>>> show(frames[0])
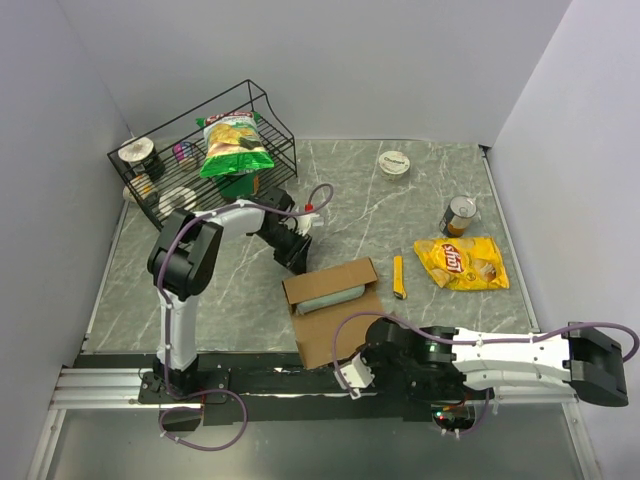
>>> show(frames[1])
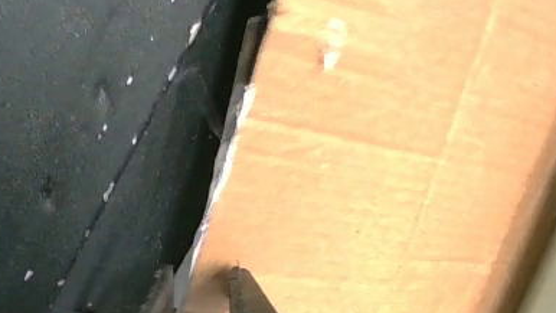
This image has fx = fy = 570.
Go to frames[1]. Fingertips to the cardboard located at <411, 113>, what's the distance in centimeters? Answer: 7.6 cm.
